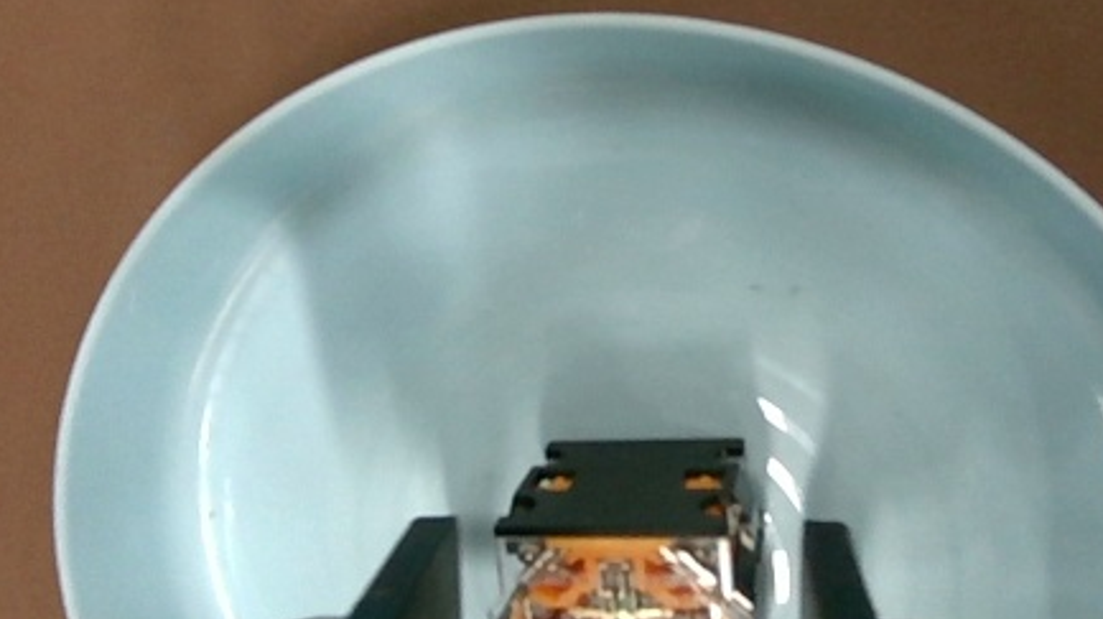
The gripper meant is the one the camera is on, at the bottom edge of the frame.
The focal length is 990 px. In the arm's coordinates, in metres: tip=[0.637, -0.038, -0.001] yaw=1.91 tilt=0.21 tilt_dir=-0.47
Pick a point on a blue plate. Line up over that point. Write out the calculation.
Blue plate: pixel (248, 347)
Where the gripper would land: (626, 603)
Offset right in the picture ≈ -0.059 m
Offset up in the picture ≈ 0.044 m
Picture right, in the arm's axes = (cos(yaw), sin(yaw)) = (cos(1.91), sin(1.91)) = (-0.333, 0.943)
Picture up, in the arm's axes = (-sin(yaw), cos(yaw)) = (-0.943, -0.333)
Move = offset right × picture right + offset up × picture up = -0.059 × (-0.333, 0.943) + 0.044 × (-0.943, -0.333) = (-0.022, -0.070) m
Target = tip + move = (0.637, -0.038) + (-0.022, -0.070) = (0.615, -0.108) m
Distance to move = √((-0.022)² + (-0.070)²) = 0.073 m
Lined up already (within 0.02 m)? 0.073 ≥ 0.02, so no
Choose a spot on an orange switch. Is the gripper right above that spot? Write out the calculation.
Orange switch: pixel (625, 602)
Where the gripper would land: (626, 603)
Offset right in the picture ≈ 0.007 m
Offset up in the picture ≈ 0.019 m
Picture right, in the arm's axes = (cos(yaw), sin(yaw)) = (cos(1.91), sin(1.91)) = (-0.333, 0.943)
Picture up, in the arm's axes = (-sin(yaw), cos(yaw)) = (-0.943, -0.333)
Move = offset right × picture right + offset up × picture up = 0.007 × (-0.333, 0.943) + 0.019 × (-0.943, -0.333) = (-0.020, 0.000) m
Target = tip + move = (0.637, -0.038) + (-0.020, 0.000) = (0.617, -0.038) m
Distance to move = √((-0.020)² + 0.000²) = 0.02000 m
Lined up (within 0.02 m)? 0.02000 ≥ 0.02, so no
